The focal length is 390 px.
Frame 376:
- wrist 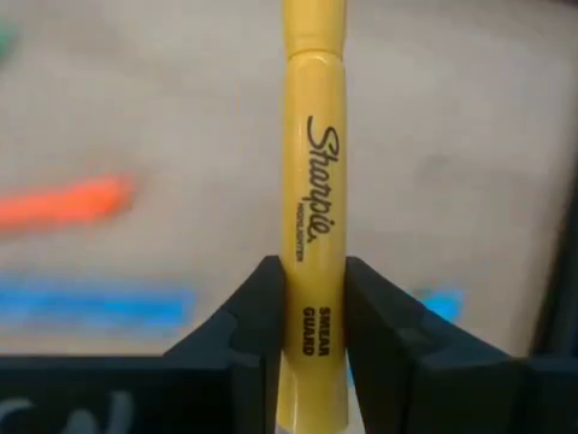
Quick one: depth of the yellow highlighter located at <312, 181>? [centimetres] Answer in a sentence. In this image, the depth of the yellow highlighter located at <312, 181> is roughly 9.6 cm.
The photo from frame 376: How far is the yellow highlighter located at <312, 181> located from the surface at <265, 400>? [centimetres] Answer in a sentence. The segment joining the yellow highlighter located at <312, 181> and the surface at <265, 400> has a length of 5.0 cm.
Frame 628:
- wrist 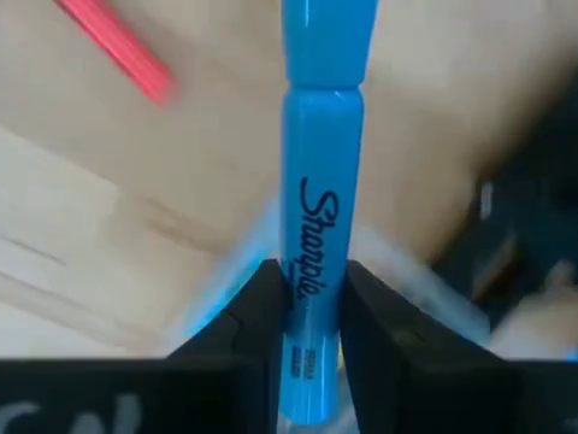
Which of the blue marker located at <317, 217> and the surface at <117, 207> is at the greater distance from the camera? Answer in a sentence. Between the blue marker located at <317, 217> and the surface at <117, 207>, the one lying at greater depth is the surface at <117, 207>.
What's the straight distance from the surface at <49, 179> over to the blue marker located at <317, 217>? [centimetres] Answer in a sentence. The surface at <49, 179> and the blue marker located at <317, 217> sit about 19.7 cm from each other.
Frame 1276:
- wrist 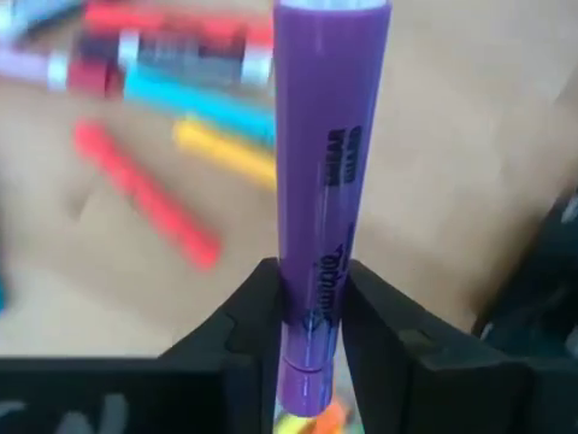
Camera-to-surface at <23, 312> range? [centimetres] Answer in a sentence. The surface at <23, 312> appears at a camera distance of 25.9 cm.
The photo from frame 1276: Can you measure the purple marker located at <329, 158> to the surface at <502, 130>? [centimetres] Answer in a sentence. Measured in 3D, the distance from the purple marker located at <329, 158> to the surface at <502, 130> is 25.7 cm.
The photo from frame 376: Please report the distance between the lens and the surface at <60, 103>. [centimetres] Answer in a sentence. The camera sees the surface at <60, 103> at a depth of 21.3 cm.
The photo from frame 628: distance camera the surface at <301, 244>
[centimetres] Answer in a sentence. Looking through the camera, the surface at <301, 244> is about 8.4 cm away.
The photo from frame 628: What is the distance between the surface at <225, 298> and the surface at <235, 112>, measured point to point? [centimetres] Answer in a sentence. As the crow flies, the surface at <225, 298> to the surface at <235, 112> is 12.5 cm.
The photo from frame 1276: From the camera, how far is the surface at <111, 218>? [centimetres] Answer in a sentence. The picture puts the surface at <111, 218> at a depth of 25.6 cm.
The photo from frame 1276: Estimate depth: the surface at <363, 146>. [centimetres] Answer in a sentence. The picture puts the surface at <363, 146> at a depth of 7.3 cm.
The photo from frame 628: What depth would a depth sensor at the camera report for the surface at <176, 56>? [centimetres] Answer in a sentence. The surface at <176, 56> appears at a camera distance of 20.1 cm.
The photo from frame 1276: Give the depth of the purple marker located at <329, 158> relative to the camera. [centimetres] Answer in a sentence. The purple marker located at <329, 158> is at a depth of 7.2 cm.
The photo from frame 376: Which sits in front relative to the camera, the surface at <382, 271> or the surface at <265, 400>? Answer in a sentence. Of the surface at <382, 271> and the surface at <265, 400>, nearest the camera position is the surface at <265, 400>.
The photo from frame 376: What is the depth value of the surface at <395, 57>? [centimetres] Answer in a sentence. The estimated depth of the surface at <395, 57> from the camera is 22.0 cm.
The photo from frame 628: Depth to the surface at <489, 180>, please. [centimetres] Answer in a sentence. The z-distance from the camera to the surface at <489, 180> is 25.0 cm.
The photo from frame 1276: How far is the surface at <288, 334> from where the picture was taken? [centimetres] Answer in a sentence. The camera depth at the surface at <288, 334> is 10.2 cm.
